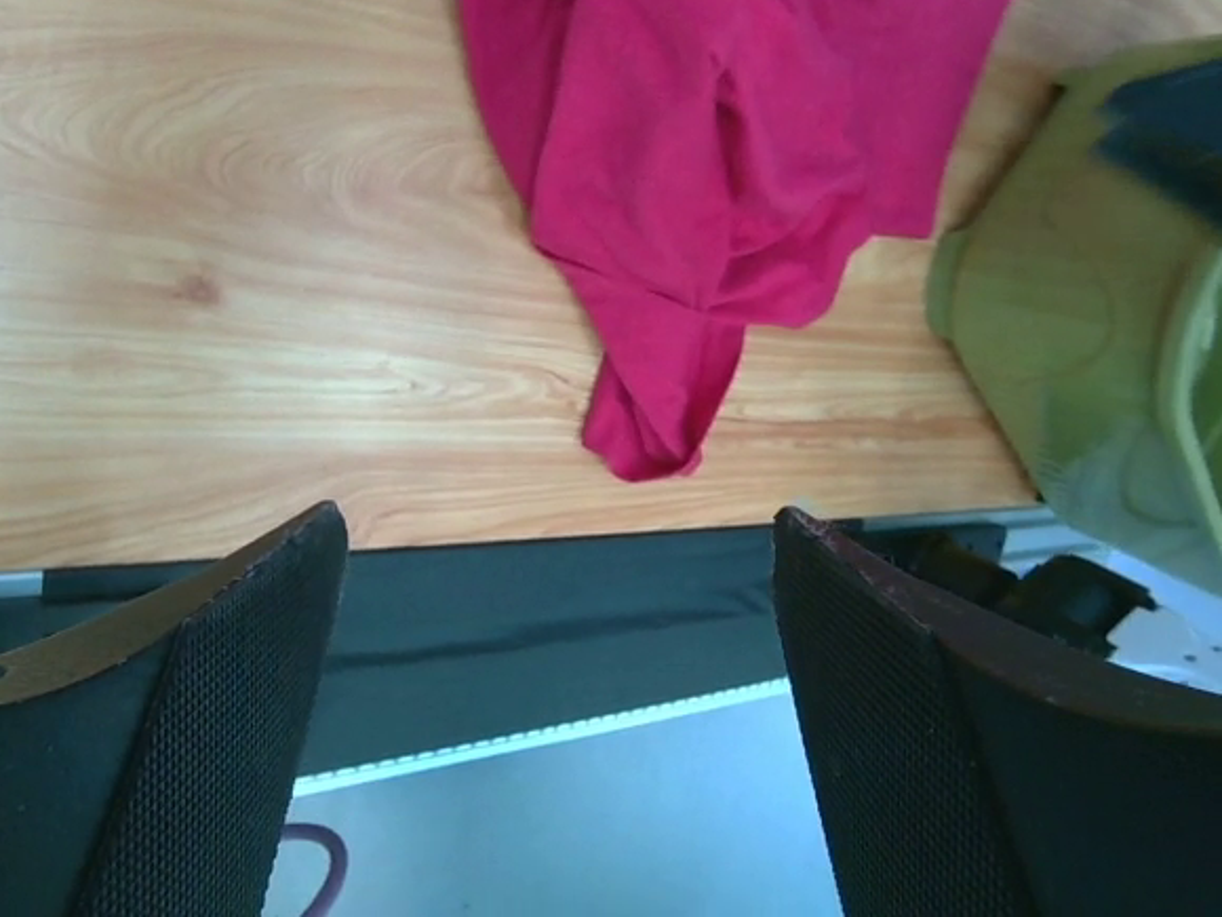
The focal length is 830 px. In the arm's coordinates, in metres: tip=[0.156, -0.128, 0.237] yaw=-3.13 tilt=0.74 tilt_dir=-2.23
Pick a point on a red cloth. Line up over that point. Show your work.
Red cloth: pixel (723, 100)
Going straight down, the gripper lands at: (282, 320)
Gap right in the picture ≈ 0.162 m
Gap up in the picture ≈ 0.088 m
Picture right, in the arm's axes = (cos(yaw), sin(yaw)) = (cos(-3.13), sin(-3.13)) = (-1.000, -0.012)
Picture up, in the arm's axes = (-sin(yaw), cos(yaw)) = (0.012, -1.000)
Move = gap right * picture right + gap up * picture up = 0.162 * (-1.000, -0.012) + 0.088 * (0.012, -1.000) = (-0.161, -0.090) m
Goal = tip + move = (0.156, -0.128) + (-0.161, -0.090) = (-0.005, -0.218) m
Length of the move = sqrt((-0.161)^2 + (-0.090)^2) = 0.184 m
Lined up before the move (within 0.02 m)? 0.184 >= 0.02, so no
